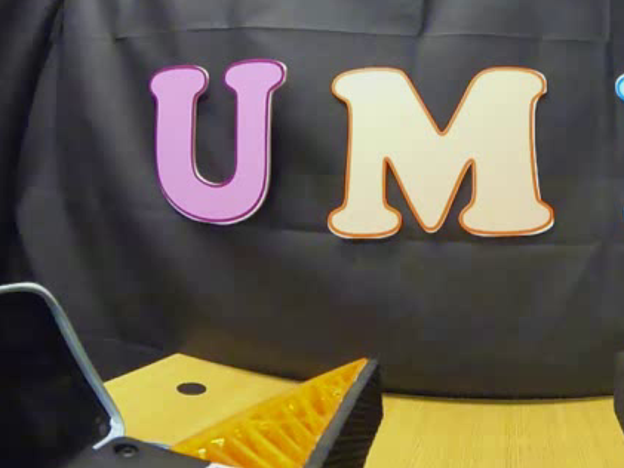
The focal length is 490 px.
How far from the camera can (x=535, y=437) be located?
0.607 m

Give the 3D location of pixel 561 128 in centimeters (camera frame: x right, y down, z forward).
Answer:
(38.6, -18.6, 64.8)

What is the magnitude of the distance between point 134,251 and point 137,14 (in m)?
0.537

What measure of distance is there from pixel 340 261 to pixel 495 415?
1.248 ft

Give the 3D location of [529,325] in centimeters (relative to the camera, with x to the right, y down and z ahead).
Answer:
(33.0, 17.5, 68.5)

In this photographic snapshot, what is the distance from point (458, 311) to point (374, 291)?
0.138m

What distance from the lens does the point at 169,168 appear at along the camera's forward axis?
0.841m

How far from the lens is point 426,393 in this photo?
76.4 centimetres

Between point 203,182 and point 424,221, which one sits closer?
point 424,221

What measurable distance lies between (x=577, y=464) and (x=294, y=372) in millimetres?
491

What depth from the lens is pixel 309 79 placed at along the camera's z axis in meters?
0.756

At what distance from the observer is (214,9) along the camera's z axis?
0.816 m

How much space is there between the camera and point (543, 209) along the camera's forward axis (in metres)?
0.661

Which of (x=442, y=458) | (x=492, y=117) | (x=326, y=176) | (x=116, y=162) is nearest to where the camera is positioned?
(x=442, y=458)

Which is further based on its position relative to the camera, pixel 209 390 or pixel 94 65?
pixel 94 65

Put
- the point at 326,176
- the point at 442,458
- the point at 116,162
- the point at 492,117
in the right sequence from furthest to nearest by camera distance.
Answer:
the point at 116,162
the point at 326,176
the point at 492,117
the point at 442,458

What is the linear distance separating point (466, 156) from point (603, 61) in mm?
306

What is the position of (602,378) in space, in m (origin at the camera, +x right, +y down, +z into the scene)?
(0.451, 0.301, 0.658)

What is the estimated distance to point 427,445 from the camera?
631 mm

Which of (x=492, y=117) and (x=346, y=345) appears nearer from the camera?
(x=492, y=117)

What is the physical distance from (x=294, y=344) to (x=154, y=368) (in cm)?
29.4

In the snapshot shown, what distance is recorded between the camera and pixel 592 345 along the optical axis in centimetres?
65.6

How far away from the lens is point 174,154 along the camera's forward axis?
836 mm
